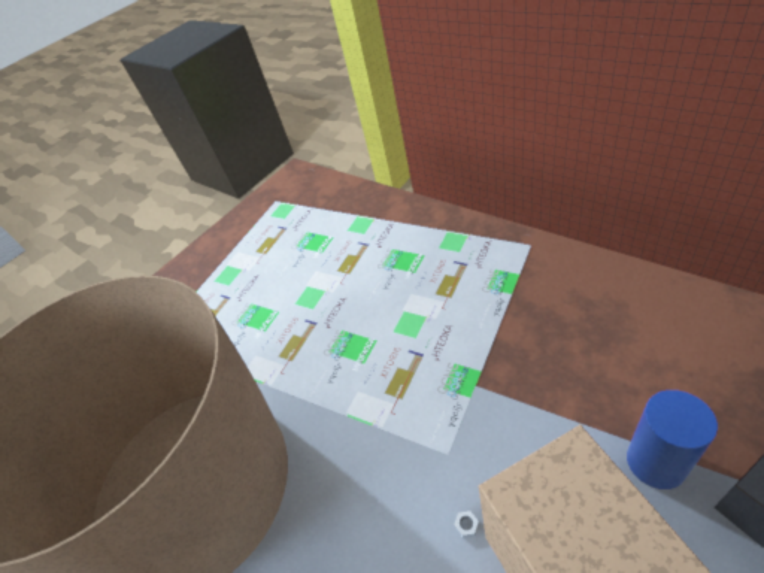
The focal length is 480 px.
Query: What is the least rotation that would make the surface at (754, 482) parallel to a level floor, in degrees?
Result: 0
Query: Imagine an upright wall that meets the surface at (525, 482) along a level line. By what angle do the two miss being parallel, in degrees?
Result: 90
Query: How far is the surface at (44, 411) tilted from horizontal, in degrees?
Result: 86
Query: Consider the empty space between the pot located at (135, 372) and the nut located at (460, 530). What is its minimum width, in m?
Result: 0.117
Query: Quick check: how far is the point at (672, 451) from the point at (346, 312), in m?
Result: 0.264
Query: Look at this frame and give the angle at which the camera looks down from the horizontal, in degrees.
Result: 47
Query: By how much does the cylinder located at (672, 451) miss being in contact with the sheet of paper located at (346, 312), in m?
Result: 0.105
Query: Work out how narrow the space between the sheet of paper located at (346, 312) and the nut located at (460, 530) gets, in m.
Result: 0.040
